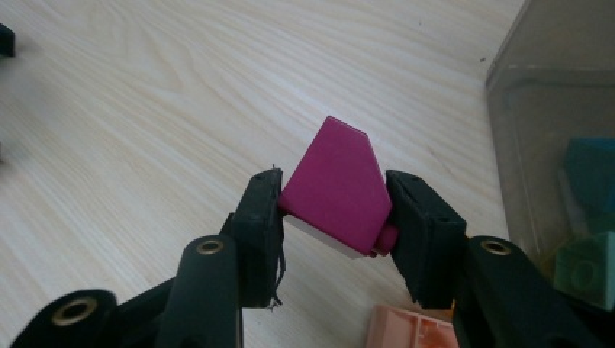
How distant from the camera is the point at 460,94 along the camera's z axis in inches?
7.79

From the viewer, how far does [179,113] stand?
8.02 inches

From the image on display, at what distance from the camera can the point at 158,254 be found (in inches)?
6.63

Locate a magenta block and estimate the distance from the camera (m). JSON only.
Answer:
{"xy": [335, 186], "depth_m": 0.090}

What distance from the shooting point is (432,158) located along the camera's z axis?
182mm

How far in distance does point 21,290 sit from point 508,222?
25.8 cm

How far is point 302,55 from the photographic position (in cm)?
21.7

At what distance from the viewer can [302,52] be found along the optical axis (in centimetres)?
21.8

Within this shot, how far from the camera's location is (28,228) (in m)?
0.178

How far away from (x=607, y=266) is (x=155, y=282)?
200mm

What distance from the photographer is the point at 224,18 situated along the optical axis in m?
0.236

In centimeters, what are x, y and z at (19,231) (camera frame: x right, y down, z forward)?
(-16.3, 3.3, 17.8)

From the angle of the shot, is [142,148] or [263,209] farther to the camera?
[142,148]

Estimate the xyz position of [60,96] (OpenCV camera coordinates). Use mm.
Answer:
(-170, -53, 215)

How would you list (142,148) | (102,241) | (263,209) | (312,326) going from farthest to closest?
1. (142,148)
2. (102,241)
3. (312,326)
4. (263,209)

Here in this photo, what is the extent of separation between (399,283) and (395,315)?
0.026m

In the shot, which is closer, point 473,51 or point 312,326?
point 312,326

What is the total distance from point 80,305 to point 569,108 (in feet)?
0.814
